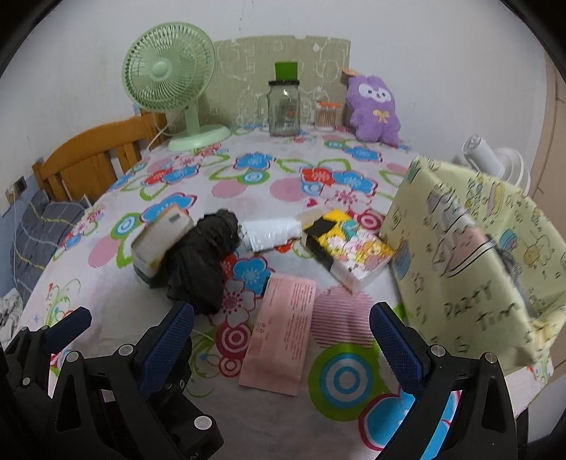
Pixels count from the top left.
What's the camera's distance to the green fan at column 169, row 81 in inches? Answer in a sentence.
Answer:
From the viewpoint of this photo, the green fan at column 169, row 81 is 11.8 inches away.
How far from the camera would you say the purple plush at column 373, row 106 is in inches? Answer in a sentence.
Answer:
From the look of it, the purple plush at column 373, row 106 is 16.4 inches from the camera.
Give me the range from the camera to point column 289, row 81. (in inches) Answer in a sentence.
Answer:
The estimated depth of point column 289, row 81 from the camera is 15.0 inches.
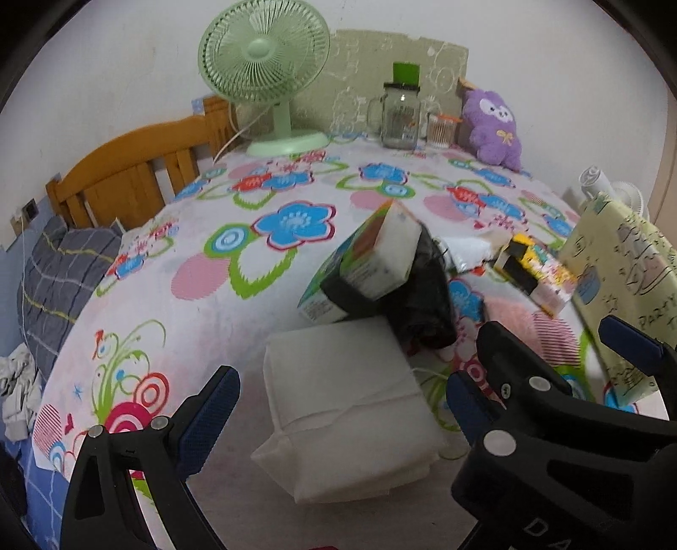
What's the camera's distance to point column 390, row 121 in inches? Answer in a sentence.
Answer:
From the viewpoint of this photo, point column 390, row 121 is 15.9 inches away.
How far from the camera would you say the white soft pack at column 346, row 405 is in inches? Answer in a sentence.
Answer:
From the look of it, the white soft pack at column 346, row 405 is 3.9 inches from the camera.
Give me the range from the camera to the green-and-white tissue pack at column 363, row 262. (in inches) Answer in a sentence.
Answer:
The estimated depth of the green-and-white tissue pack at column 363, row 262 from the camera is 4.4 inches.
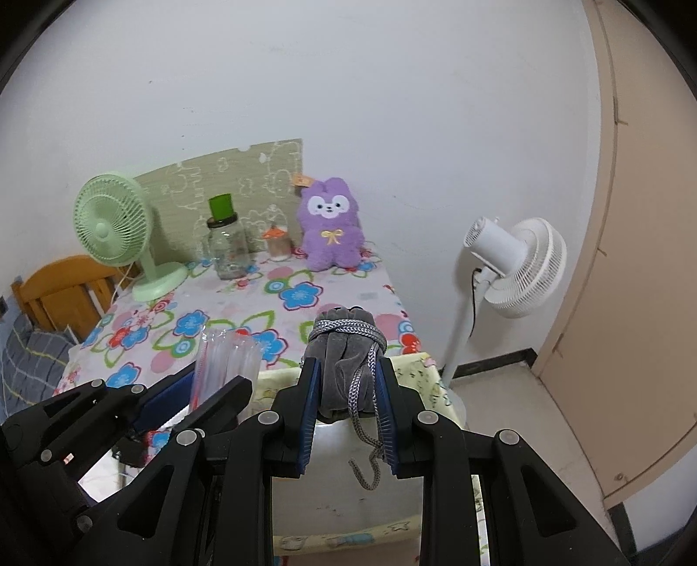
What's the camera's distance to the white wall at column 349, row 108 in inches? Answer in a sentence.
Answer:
From the viewpoint of this photo, the white wall at column 349, row 108 is 21.3 inches away.
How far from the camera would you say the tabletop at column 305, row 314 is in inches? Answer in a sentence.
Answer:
From the look of it, the tabletop at column 305, row 314 is 17.8 inches from the camera.
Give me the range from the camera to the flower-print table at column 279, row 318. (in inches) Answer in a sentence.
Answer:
The estimated depth of the flower-print table at column 279, row 318 from the camera is 17.5 inches.
